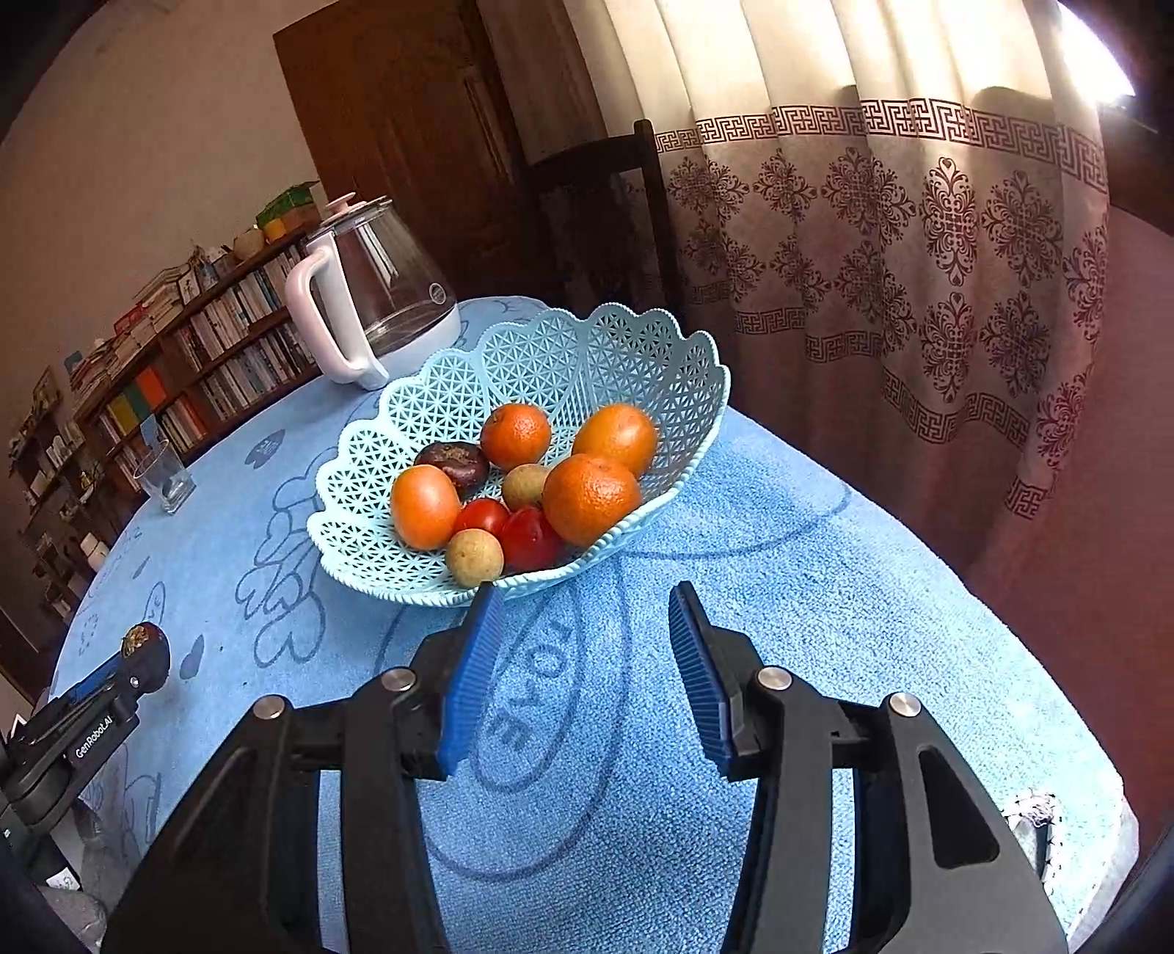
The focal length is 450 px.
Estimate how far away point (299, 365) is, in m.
1.504
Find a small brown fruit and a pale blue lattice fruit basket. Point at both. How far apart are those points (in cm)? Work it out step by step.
Small brown fruit: at (475, 558), depth ~ 17.6 cm
Pale blue lattice fruit basket: at (569, 365), depth ~ 28.7 cm
Gap in the image plane ~ 11.1 cm
Depth gap = 28.7 - 17.6 = 11.1 cm
Total distance = sqrt(gap in the image plane**2 + depth gap**2) = sqrt(11.1**2 + 11.1**2) = 15.7 cm
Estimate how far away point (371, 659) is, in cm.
18.3
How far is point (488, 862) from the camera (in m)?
0.103
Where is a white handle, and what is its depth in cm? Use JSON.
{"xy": [352, 362], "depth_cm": 38.9}
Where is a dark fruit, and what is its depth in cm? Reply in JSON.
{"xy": [462, 461], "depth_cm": 24.1}
